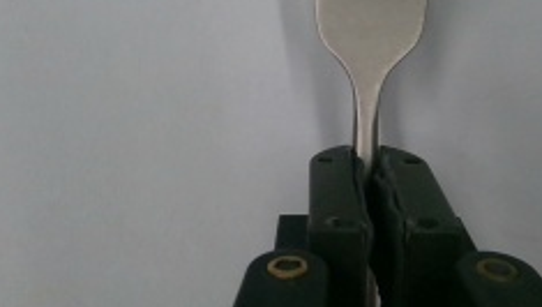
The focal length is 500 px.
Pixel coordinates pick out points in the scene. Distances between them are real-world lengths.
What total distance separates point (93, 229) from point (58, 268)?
0.01 meters

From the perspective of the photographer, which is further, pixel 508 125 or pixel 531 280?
pixel 508 125

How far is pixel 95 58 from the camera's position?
124 mm

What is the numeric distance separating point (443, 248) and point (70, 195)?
0.09 m

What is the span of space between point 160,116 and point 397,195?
0.07 m

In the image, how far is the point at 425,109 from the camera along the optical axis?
0.384 ft

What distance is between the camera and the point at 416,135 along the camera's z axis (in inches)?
4.62

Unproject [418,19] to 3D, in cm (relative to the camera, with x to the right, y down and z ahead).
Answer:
(2.6, -2.3, 8.5)

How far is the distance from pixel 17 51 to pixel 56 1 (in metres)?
0.01

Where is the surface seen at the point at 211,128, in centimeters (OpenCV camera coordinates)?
(-1.4, -0.6, 12.1)

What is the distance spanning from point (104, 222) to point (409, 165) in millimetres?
75

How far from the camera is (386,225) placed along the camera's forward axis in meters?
0.08

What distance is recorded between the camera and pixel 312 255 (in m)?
0.07

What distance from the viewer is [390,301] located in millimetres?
79

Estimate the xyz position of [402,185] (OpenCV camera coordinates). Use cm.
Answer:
(2.2, 0.5, 8.3)

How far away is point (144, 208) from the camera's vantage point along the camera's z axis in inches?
4.83

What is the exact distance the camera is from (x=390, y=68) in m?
0.09

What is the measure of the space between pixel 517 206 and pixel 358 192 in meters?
0.05

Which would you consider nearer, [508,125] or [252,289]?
[252,289]

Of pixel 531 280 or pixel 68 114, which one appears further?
pixel 68 114

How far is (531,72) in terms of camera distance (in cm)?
11.5
